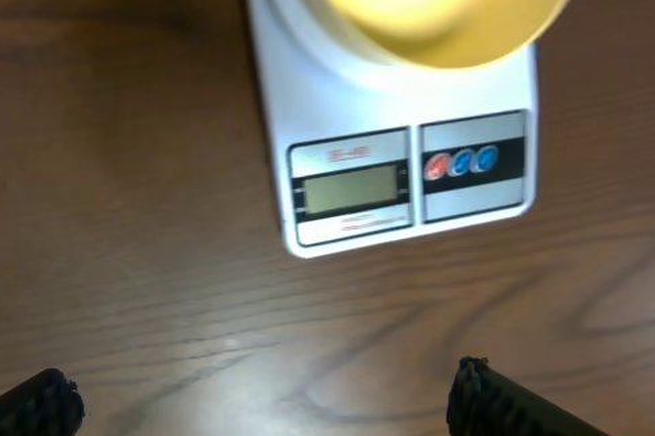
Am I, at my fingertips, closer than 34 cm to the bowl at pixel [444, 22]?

yes

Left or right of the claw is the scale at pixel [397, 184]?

right

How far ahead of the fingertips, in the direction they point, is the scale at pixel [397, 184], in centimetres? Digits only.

15.7

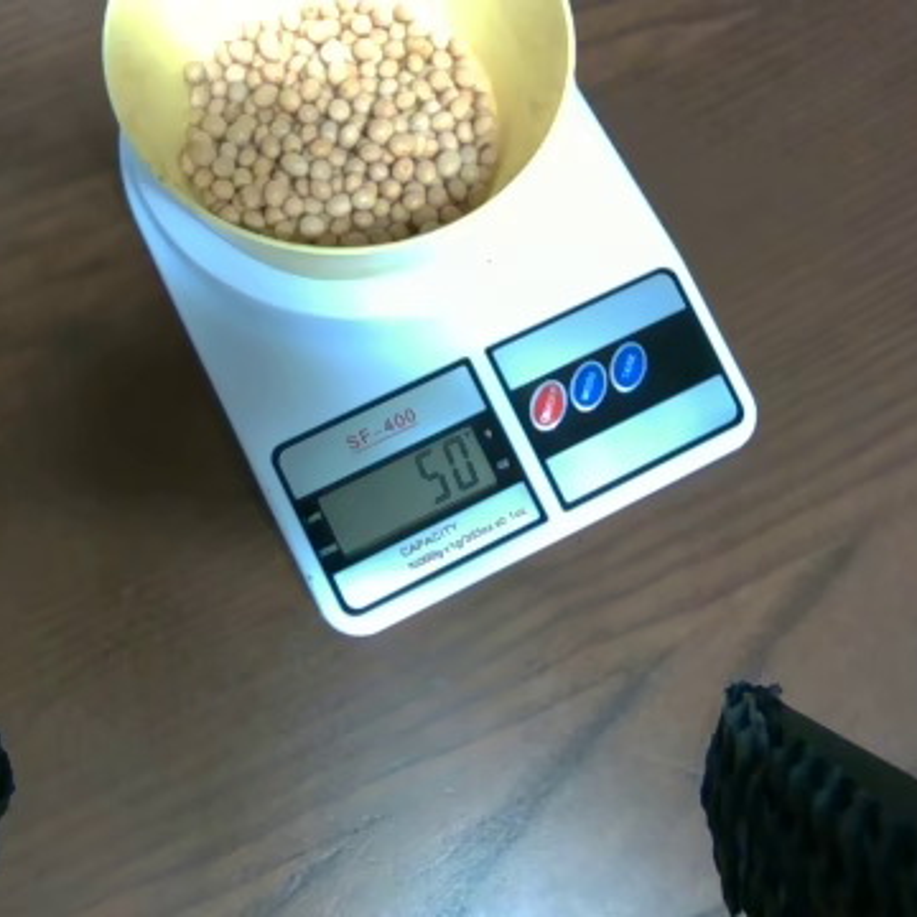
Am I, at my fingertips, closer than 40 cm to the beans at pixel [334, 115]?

yes

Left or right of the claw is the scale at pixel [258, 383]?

left

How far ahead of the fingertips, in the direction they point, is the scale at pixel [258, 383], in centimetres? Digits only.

16.3

